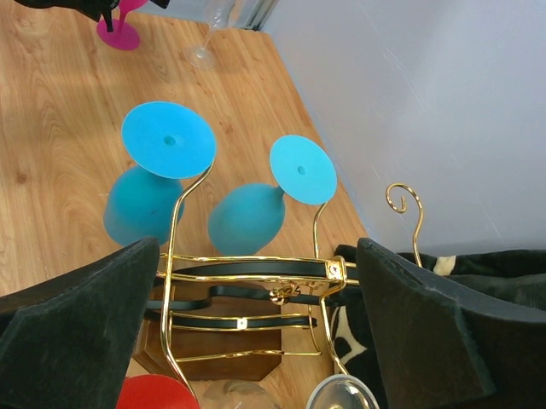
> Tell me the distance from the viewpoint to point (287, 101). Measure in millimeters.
792
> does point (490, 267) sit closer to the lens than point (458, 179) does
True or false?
True.
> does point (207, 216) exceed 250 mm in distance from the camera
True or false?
True.
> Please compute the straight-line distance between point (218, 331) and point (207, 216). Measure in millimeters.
185
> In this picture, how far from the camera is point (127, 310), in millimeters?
118
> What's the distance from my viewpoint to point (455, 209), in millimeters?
596
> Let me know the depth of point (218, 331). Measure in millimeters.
463
